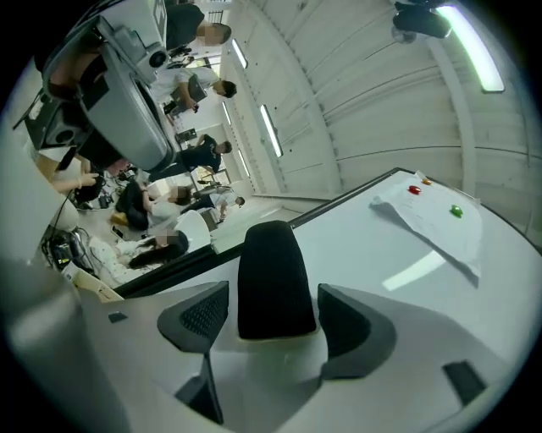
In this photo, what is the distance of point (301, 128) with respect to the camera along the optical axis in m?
2.018

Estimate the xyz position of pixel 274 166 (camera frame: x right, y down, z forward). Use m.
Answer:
(0.111, -1.424, 3.277)

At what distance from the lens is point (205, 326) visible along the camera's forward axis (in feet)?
0.206

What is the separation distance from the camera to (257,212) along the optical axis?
355.8cm

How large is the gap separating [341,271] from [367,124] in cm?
182.0

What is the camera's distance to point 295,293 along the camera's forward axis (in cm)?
9.0

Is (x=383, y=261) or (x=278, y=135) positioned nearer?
(x=383, y=261)

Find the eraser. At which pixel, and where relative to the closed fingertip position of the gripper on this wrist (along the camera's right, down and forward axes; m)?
(271, 279), offset (0.008, -0.005, -0.011)

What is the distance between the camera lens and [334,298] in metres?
0.074

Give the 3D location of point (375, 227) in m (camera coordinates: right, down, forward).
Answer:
(0.144, 0.011, 0.147)

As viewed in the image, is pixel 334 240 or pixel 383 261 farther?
pixel 334 240

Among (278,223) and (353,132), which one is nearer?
(278,223)

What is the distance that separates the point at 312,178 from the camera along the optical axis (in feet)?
7.792

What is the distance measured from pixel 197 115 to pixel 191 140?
1106mm

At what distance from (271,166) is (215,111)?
388.4 cm

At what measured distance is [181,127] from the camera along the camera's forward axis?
391.9cm

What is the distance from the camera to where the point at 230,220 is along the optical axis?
375.7 centimetres

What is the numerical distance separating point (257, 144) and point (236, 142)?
1408 millimetres
